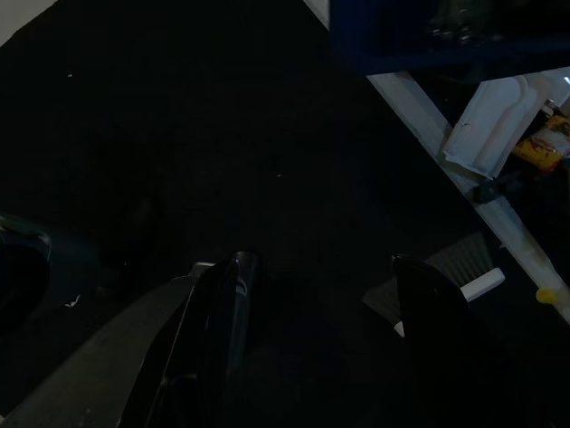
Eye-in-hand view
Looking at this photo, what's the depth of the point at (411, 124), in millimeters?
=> approx. 678mm
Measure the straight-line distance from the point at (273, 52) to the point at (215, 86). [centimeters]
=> approx. 11.9cm
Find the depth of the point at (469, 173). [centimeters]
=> approx. 68.0cm
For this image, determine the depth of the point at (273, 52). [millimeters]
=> approx. 656mm
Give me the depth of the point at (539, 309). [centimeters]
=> approx. 71.6cm
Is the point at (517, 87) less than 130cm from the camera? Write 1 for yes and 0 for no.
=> 1
